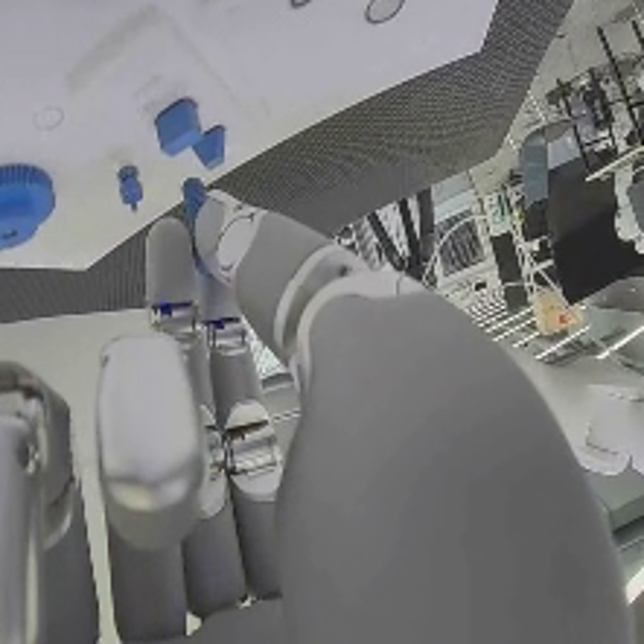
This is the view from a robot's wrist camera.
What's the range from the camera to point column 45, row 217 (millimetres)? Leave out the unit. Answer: 206
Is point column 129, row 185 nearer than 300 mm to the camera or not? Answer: Yep
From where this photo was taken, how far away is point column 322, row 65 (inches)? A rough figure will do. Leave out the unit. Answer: 9
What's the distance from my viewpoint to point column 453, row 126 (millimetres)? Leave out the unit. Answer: 410
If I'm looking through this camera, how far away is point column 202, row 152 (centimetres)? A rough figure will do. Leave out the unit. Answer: 23
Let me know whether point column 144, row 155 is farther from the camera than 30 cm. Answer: Nope
